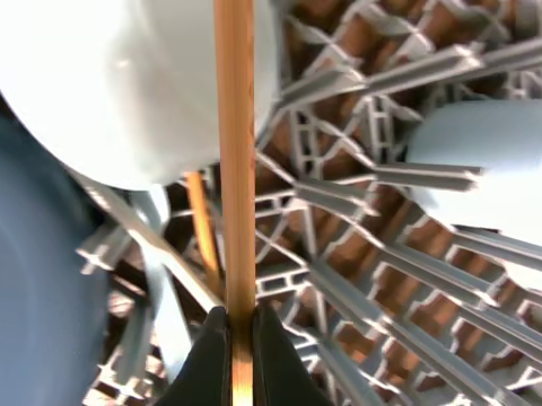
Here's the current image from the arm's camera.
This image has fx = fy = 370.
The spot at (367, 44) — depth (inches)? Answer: approx. 9.3in
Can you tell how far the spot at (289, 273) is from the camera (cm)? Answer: approx. 22.8cm
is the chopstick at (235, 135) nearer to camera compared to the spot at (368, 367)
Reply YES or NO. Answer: YES
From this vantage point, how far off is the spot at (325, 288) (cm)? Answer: approx. 20.2cm
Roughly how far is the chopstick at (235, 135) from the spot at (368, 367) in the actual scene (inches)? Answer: approx. 8.8in
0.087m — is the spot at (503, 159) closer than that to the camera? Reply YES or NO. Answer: NO
